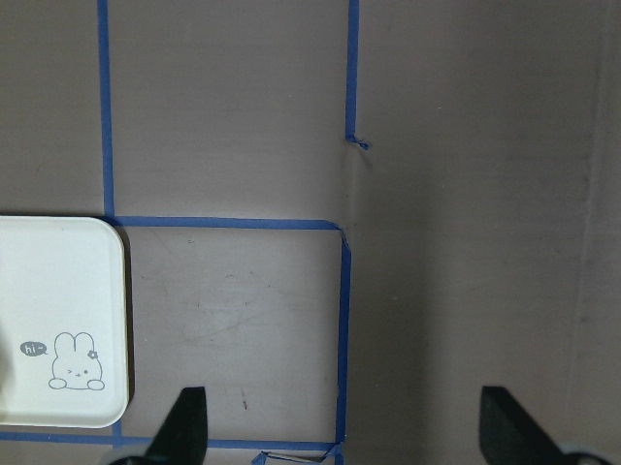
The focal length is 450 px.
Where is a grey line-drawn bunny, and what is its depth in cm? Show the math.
Pixel: (76, 367)
Opposite edges: (76, 388), (77, 333)
Size in pixels = sqrt((77 - 76)^2 + (388 - 333)^2) = 55 px
Physical size: about 6.1 cm
Distance from the camera = focal length * physical size / size in pixels = 450 * 6.1 / 55 = 49.9 cm
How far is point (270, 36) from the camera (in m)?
0.430
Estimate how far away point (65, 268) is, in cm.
46.2
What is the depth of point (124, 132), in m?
0.445
